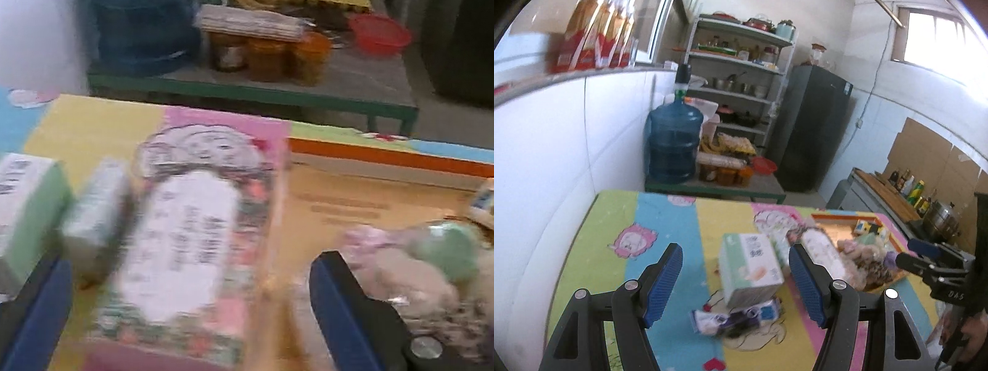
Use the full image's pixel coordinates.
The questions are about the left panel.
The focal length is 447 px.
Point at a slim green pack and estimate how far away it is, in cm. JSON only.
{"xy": [98, 214], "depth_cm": 28.4}
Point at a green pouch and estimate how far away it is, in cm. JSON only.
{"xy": [447, 251], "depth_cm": 23.9}
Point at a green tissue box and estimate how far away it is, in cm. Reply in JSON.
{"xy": [1, 218], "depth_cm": 26.2}
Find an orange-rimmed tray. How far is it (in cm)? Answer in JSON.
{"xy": [357, 199], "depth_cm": 34.9}
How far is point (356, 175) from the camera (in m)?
0.37
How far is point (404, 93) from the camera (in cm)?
96.8
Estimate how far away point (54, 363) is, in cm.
25.3
